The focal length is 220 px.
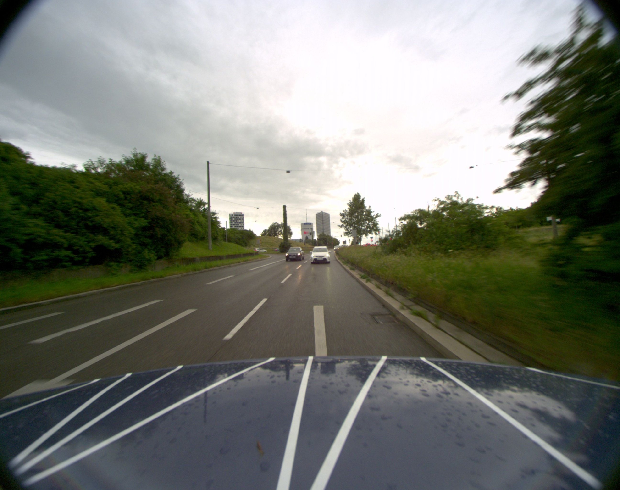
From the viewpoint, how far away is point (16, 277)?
24.8 ft

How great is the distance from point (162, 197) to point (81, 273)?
5.99m

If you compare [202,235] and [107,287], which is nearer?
[107,287]

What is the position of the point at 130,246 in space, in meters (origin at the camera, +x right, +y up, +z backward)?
(-9.58, 0.07, -11.56)

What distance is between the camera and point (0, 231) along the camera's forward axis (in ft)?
22.5

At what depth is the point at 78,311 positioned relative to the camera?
20.7 ft

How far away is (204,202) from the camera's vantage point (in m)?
31.0

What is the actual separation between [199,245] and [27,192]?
16573 mm

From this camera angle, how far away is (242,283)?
1042cm

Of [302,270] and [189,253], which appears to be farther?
[189,253]

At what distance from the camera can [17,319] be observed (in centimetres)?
574

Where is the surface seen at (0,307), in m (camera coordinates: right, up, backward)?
(-8.38, -1.62, -5.87)

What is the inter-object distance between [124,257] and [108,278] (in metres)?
1.74

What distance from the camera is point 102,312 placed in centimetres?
614

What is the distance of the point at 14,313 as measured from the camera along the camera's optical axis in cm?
584

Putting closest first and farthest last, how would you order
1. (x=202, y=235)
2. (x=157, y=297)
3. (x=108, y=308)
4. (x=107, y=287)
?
(x=108, y=308) → (x=157, y=297) → (x=107, y=287) → (x=202, y=235)

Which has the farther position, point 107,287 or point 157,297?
point 107,287

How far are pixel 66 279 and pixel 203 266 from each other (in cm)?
768

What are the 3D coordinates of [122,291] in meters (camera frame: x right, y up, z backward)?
(-7.80, -1.81, -8.99)

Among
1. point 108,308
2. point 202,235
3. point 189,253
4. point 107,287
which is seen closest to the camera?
point 108,308

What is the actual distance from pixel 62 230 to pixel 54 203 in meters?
1.11

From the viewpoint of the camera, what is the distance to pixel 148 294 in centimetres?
843

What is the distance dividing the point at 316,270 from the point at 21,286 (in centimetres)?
1314
